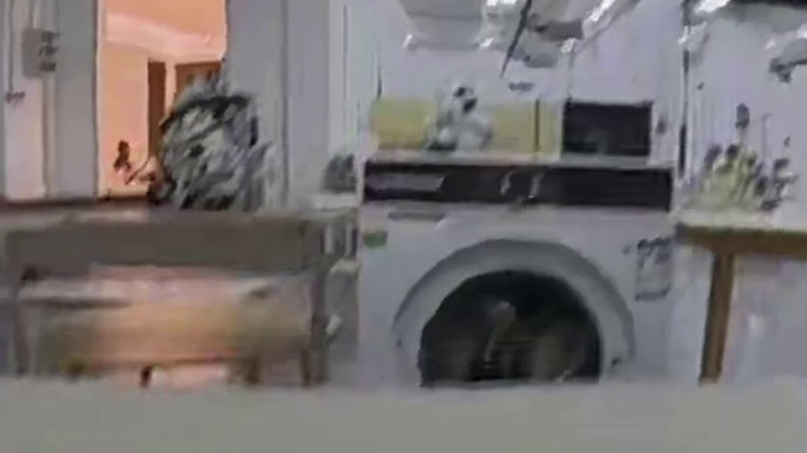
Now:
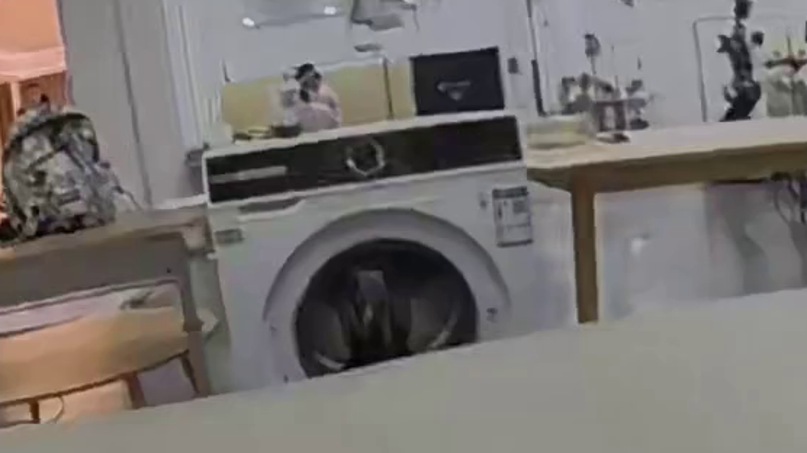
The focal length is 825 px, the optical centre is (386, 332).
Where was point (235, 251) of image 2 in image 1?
[377, 256]
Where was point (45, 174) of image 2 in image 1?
[202, 149]
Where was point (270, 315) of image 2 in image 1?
[400, 325]
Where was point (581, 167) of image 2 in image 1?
[726, 230]
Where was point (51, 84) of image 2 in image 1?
[207, 71]
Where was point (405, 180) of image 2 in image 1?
[554, 214]
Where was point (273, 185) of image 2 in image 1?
[425, 197]
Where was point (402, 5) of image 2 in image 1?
[561, 48]
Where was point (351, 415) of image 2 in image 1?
[467, 438]
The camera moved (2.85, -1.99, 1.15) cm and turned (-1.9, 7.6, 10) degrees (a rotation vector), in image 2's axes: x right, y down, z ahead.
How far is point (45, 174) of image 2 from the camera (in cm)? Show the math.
Match in image 1: (202, 149)
Lens distortion: too large to triangulate
Estimated depth ≈ 161.4 cm
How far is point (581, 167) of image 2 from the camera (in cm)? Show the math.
Match in image 1: (726, 230)
Lens distortion: too large to triangulate
Estimated depth ≈ 151.2 cm
